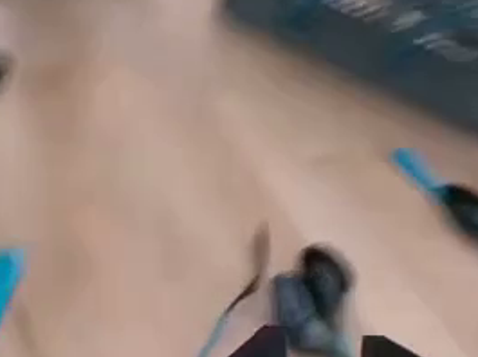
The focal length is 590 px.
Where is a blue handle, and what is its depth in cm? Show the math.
Location: (410, 163)
Edges: (398, 150), (438, 191)
Size in pixels = √((438 - 398)² + (191 - 150)²) = 57 px
Real size ≈ 4.9 cm
Distance = focal length · real size / size in pixels = 590 · 4.9 / 57 = 50.7 cm
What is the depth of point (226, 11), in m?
0.566
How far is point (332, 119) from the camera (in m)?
0.503
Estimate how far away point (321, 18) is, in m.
0.527
